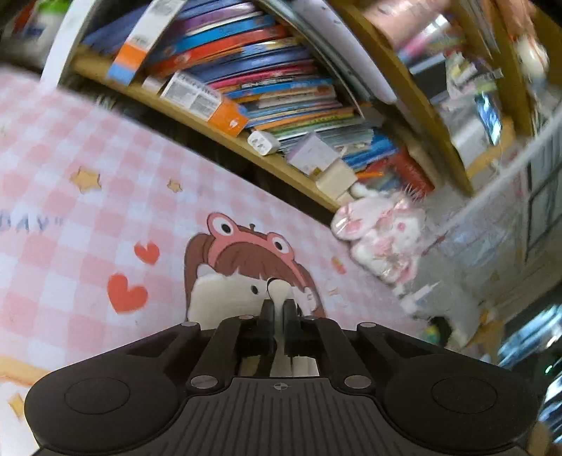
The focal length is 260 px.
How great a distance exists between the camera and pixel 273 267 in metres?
0.317

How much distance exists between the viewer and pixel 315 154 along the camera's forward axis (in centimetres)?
48.1

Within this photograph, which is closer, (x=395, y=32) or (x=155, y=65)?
(x=395, y=32)

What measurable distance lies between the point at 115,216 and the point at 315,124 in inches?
15.48

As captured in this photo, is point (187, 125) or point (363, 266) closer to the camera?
point (187, 125)

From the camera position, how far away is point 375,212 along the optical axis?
49.1cm

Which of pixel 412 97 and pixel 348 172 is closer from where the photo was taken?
pixel 412 97

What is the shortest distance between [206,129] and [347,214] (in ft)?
1.000

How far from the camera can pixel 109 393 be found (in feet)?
0.147

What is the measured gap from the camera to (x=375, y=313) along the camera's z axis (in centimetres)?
43.7

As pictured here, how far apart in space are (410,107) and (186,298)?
544mm

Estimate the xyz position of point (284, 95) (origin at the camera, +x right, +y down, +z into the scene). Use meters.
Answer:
(0.003, -0.258, 0.413)

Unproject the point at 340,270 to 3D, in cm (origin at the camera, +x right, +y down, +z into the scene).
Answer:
(10.0, 4.9, 44.4)

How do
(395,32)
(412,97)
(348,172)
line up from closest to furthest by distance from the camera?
(395,32) → (412,97) → (348,172)

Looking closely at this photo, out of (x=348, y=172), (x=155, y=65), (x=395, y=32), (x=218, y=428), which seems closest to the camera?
(x=218, y=428)

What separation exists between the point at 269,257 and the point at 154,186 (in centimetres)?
16.1

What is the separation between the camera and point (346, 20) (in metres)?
0.279

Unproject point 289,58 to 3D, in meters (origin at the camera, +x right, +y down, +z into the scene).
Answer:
(0.012, -0.303, 0.356)

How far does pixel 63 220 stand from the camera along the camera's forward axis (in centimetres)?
15.6

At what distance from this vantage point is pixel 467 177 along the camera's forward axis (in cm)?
53.2

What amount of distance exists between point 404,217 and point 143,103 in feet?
1.655

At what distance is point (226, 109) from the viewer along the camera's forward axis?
1.173 feet

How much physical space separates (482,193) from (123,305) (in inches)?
32.04
